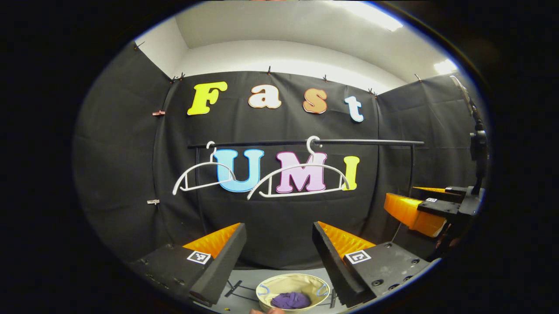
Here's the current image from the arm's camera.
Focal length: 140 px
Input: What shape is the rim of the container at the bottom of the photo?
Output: Round, like a circle
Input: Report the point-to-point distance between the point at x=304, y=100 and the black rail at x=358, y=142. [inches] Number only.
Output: 28.6
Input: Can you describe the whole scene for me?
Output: A wide fisheye view shows a space lined with black cloth, with large colorful letters on the back spelling "Fast UMI". Two white clothes hangers hang from a dark rail in front of the letters. Black and orange gripper fingers reach in from below, near a pale container with something purple inside.
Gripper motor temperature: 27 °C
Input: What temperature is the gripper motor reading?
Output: The gripper motor is reading 27 °C.
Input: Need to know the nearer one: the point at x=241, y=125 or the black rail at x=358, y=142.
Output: black rail at x=358, y=142
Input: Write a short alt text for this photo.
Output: A fisheye view from a gripper facing two white hangers on a rail in front of a black curtain with colorful letters.
